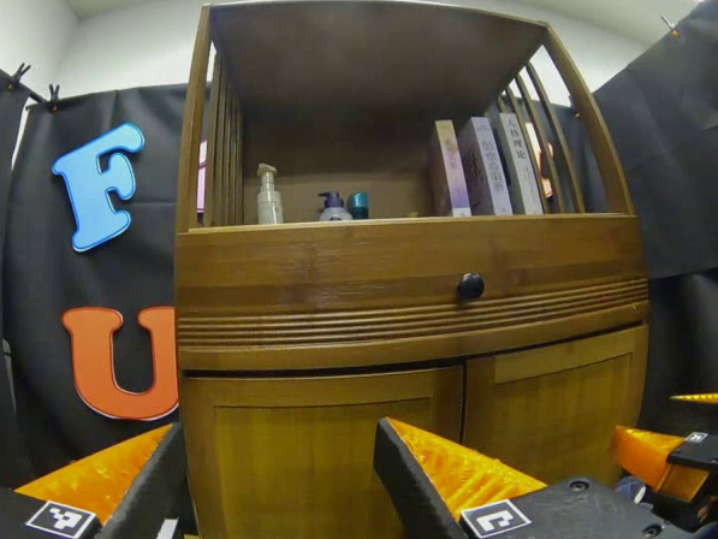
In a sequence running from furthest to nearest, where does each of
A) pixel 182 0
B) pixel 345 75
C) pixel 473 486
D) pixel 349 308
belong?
pixel 182 0 > pixel 345 75 > pixel 349 308 > pixel 473 486

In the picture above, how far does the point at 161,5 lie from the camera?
3.636ft

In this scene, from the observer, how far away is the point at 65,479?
72 mm

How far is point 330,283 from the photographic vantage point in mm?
317

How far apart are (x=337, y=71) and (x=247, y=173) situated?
28.6 centimetres

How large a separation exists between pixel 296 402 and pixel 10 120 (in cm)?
89.2

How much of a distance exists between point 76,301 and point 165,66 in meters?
0.989

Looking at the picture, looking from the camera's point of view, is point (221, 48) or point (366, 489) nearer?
point (366, 489)

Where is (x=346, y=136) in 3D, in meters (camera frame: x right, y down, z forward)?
(-0.018, -0.311, 0.753)

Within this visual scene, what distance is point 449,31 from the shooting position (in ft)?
1.693

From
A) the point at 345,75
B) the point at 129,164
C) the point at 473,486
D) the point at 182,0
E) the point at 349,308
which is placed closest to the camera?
the point at 473,486

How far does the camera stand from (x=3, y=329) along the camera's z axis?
553 millimetres

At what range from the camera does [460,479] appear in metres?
0.099

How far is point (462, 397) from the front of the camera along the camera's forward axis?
0.332 m

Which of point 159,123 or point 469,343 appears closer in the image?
point 469,343

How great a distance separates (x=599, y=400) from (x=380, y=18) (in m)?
0.658

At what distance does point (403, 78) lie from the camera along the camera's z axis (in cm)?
63.4

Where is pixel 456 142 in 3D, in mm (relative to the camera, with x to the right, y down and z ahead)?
(177, -246, 626)

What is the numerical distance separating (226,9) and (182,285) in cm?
46.8

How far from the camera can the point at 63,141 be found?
26.74 inches

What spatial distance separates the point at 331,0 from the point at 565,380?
2.074ft

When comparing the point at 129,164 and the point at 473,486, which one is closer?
the point at 473,486

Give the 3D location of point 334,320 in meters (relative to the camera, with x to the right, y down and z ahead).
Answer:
(-0.019, 0.048, 0.314)
